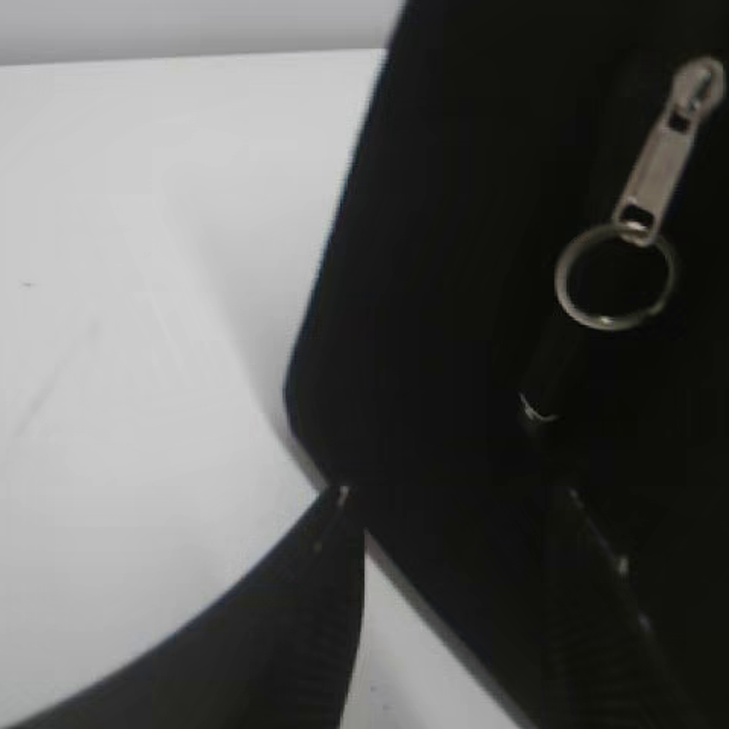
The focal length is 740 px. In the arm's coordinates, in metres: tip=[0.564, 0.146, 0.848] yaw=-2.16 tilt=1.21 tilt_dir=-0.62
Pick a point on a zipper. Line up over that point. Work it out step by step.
Zipper: pixel (659, 169)
Going straight down, the gripper lands at: (417, 727)
Gap right in the picture ≈ 0.032 m
Gap up in the picture ≈ 0.053 m
Picture right, in the arm's axes = (cos(yaw), sin(yaw)) = (cos(-2.16), sin(-2.16)) = (-0.556, -0.831)
Picture up, in the arm's axes = (-sin(yaw), cos(yaw)) = (0.831, -0.556)
Move = gap right × picture right + gap up × picture up = 0.032 × (-0.556, -0.831) + 0.053 × (0.831, -0.556) = (0.026, -0.056) m
New position = tip + move = (0.564, 0.146) + (0.026, -0.056) = (0.590, 0.090) m
Length of the move = √(0.026² + (-0.056)²) = 0.062 m
Already lined up (within 0.02 m)? 0.062 ≥ 0.02, so no
